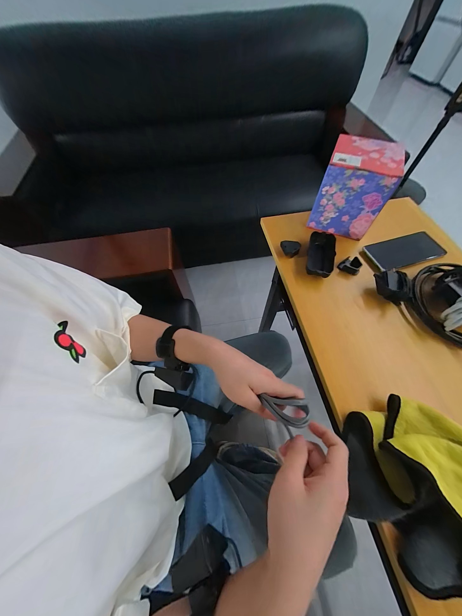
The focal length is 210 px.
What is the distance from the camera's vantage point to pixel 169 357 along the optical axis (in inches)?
13.24

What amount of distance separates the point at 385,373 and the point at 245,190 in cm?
123.0

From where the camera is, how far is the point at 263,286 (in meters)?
1.254

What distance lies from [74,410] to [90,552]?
120 mm

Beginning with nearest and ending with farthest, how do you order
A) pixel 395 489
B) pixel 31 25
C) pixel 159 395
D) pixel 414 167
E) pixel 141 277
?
pixel 395 489, pixel 159 395, pixel 141 277, pixel 31 25, pixel 414 167

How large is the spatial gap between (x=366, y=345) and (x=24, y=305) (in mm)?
472

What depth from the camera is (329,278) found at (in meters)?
0.419

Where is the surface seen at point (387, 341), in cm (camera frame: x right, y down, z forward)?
(27.8, 5.9, 36.9)

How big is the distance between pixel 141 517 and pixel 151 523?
0.022 m

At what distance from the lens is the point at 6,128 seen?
1.084 meters

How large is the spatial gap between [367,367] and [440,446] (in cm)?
12.0

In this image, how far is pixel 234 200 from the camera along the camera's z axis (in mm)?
1304

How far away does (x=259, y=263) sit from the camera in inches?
50.98

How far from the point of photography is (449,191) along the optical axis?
156.2cm

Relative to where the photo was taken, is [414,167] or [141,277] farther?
[414,167]

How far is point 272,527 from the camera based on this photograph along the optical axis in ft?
0.634

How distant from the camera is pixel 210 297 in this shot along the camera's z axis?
49.57 inches

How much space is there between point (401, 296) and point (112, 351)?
0.489 m

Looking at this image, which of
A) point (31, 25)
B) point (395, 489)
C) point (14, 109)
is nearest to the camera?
point (395, 489)

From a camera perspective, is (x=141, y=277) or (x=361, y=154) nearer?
(x=361, y=154)

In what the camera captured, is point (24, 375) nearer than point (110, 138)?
Yes

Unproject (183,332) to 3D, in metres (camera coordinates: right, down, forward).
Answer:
(-0.077, 0.040, 0.336)

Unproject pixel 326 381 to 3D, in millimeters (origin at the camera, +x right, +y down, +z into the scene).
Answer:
(153, 119, 336)
